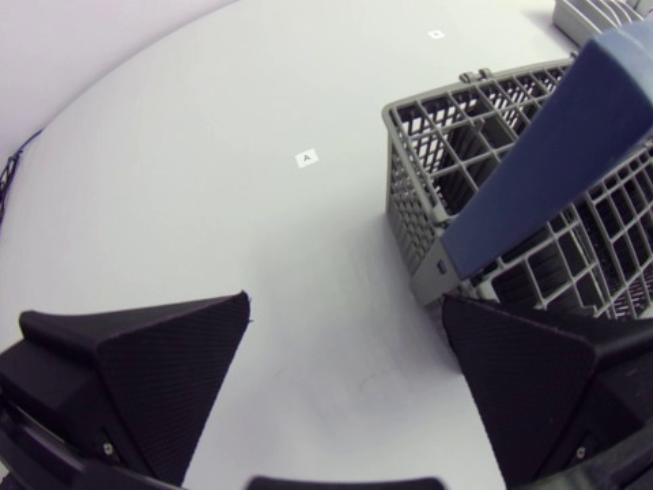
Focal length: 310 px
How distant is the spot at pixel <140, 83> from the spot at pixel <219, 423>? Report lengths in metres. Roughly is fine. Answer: A straight line from the spot at pixel <219, 423> to the spot at pixel <140, 83> would be 0.44 metres long.
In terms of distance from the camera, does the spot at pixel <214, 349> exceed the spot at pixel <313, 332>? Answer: No.
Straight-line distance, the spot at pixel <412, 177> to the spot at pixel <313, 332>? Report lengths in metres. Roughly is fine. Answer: In the real scene, the spot at pixel <412, 177> and the spot at pixel <313, 332> are separated by 0.14 metres, point to point.
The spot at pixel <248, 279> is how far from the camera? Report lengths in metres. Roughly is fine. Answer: In camera coordinates, the spot at pixel <248, 279> has a depth of 0.24 metres.
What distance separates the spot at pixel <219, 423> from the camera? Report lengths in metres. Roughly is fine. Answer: In camera coordinates, the spot at pixel <219, 423> has a depth of 0.21 metres.
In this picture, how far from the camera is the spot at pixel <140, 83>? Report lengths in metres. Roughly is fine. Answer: The spot at pixel <140, 83> sits 0.35 metres from the camera.
